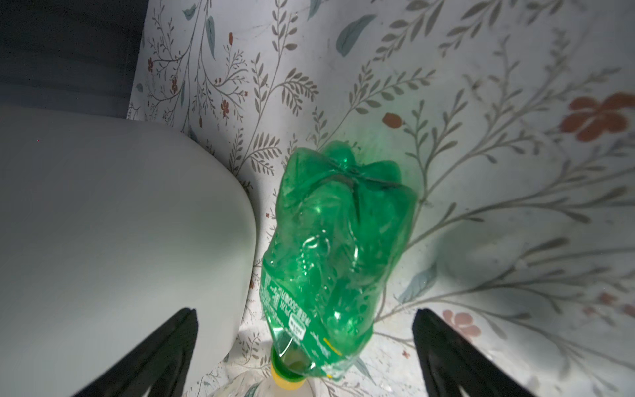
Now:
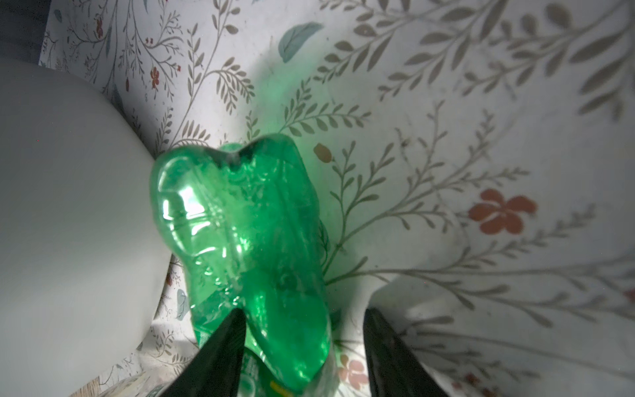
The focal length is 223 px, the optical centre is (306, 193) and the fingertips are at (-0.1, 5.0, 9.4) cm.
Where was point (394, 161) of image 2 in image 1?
[468, 104]
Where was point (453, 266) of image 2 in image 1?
[554, 184]
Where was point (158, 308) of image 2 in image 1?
[244, 313]
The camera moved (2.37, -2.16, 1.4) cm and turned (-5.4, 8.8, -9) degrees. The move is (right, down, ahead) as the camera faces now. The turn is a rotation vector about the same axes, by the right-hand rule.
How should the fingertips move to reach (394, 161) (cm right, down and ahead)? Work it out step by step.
In image 1: (468, 104)
Lens distortion: small, but non-square pixels can throw off triangulation
Estimated depth ≈ 8.2 cm
Right of the camera = (x − centre x) × depth / focal length = (394 − 306) × 8.2 / 223 = 3.2 cm
Down from the camera = (y − centre y) × depth / focal length = (161 − 193) × 8.2 / 223 = -1.2 cm
Offset = (right, down, depth) − fingertips = (3.2, -1.2, 8.2) − (-0.1, 5.0, 9.4) = (3.3, -6.2, -1.2) cm
Between the fingers? no
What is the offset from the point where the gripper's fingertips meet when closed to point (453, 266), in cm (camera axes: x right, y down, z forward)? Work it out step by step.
In image 1: (554, 184)
Lens distortion: small
With the camera's turn undone = (554, 184) rotated by (5.4, -8.8, 9) degrees = (488, 197)
Parallax in y = 197 − 266 = -69 px
Pixels from centre = 197 − 193 = 4 px
Depth = (focal length × move down − pixels from centre × move ahead) / parallax = (223 × (-2.16) − 4 × 1.4) / (-69) = (-481.68 − 5.6) / (-69) = -487.28 / (-69) = 7.1 cm
Right of the camera = (x − centre x) × depth / focal length = (453 − 306) × 7.1 / 223 = 4.7 cm
Down from the camera = (y − centre y) × depth / focal length = (266 − 193) × 7.1 / 223 = 2.3 cm
Offset = (right, down, depth) − fingertips = (4.7, 2.3, 7.1) − (-0.1, 5.0, 9.4) = (4.8, -2.7, -2.3) cm
Between the fingers? no
